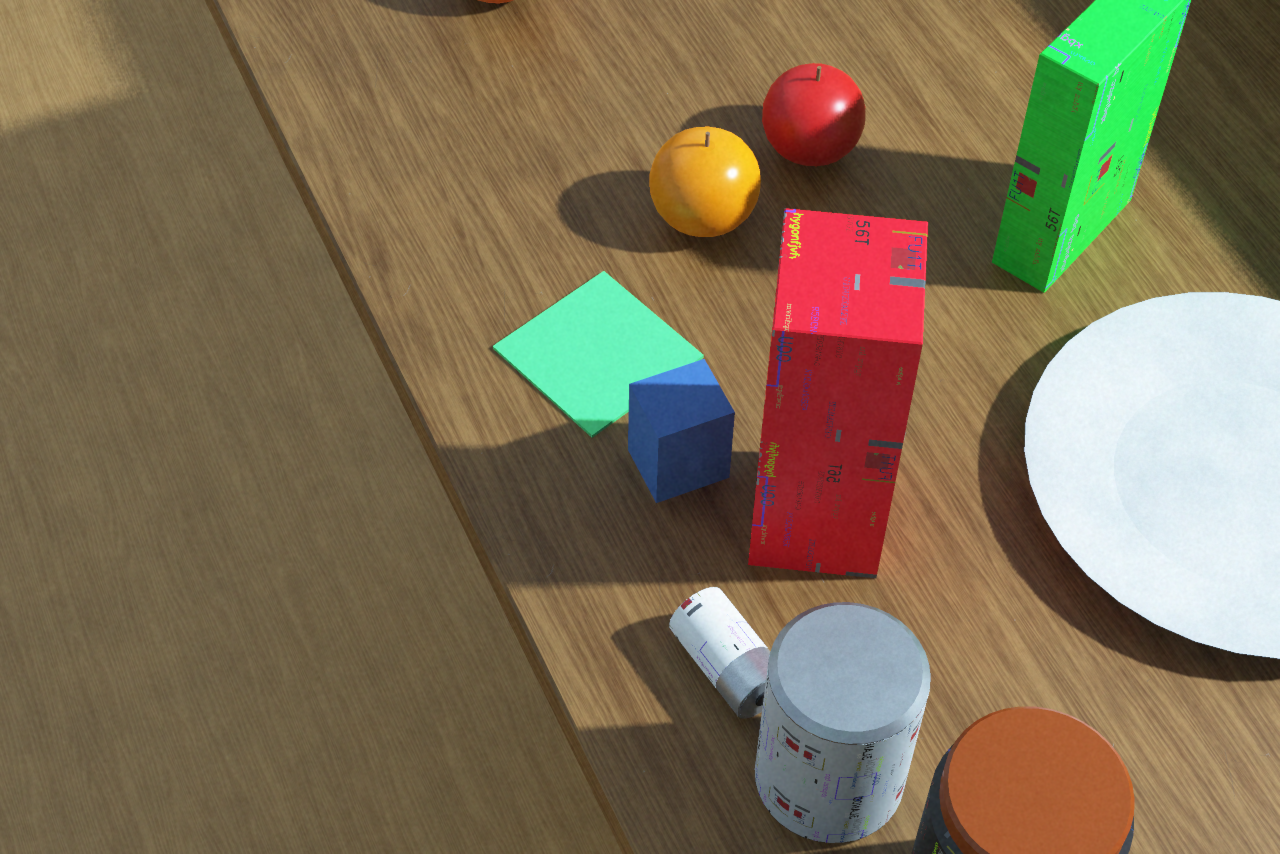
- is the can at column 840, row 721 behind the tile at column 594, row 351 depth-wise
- No
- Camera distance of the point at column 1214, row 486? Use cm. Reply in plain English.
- Looks like 112.2 cm.
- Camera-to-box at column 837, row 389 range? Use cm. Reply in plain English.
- 96.2 cm.
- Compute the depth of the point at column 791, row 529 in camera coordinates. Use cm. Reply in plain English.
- I'd estimate 105.9 cm.
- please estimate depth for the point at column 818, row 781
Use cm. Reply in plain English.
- Somewhere near 94.4 cm.
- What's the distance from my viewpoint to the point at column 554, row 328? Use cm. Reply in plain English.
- About 118.4 cm from the camera.
